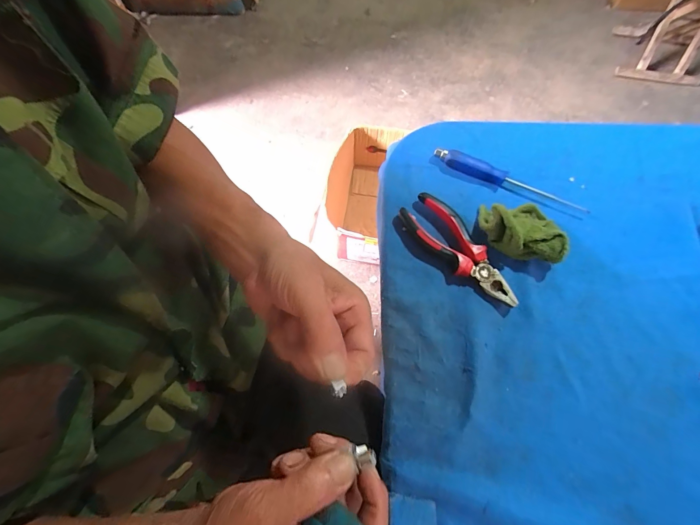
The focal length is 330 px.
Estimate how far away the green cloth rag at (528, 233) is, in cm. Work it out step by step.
Edge pixels: (479, 228), (566, 236)
Physical size parallel to the image plane ≈ 9.8 cm
Apparent size = √((566 - 479)² + (236 - 228)²) = 87 px
Distance from the camera = focal length · physical size / apparent size = 330 · 9.8 / 87 = 37.2 cm
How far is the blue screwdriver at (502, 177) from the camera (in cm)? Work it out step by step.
Edge pixels: (434, 151), (589, 212)
Physical size parallel to the image plane ≈ 20.6 cm
Apparent size = √((589 - 434)² + (212 - 151)²) = 167 px
Distance from the camera = focal length · physical size / apparent size = 330 · 20.6 / 167 = 40.7 cm
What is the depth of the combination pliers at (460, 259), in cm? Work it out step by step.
Edge pixels: (403, 207), (513, 307)
Physical size parallel to the image plane ≈ 16.9 cm
Apparent size = √((513 - 403)² + (307 - 207)²) = 149 px
Distance from the camera = focal length · physical size / apparent size = 330 · 16.9 / 149 = 37.4 cm
